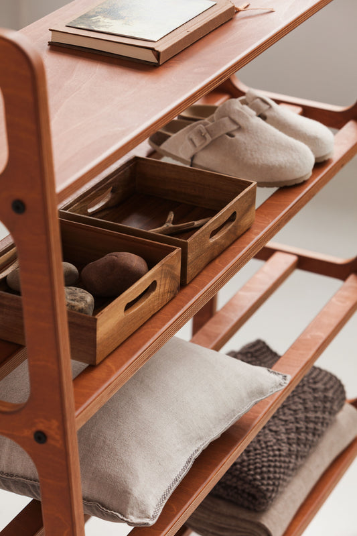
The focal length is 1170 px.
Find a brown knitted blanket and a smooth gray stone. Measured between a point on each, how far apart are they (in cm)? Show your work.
Brown knitted blanket: at (280, 434), depth ≈ 214.5 cm
Smooth gray stone: at (66, 273), depth ≈ 152.1 cm
Offset across the image ≈ 44.7 cm
Depth offset = 214.5 − 152.1 = 62.4 cm
Total distance = √(offset across the image² + depth offset²) = √(44.7² + 62.4²) = 76.8 cm
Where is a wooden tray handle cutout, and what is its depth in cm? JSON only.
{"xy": [140, 298], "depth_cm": 147.7}
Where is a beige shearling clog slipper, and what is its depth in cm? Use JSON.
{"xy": [237, 146], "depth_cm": 182.6}
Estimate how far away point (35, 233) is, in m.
1.21
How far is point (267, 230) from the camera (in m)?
1.71
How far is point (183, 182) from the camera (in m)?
1.75
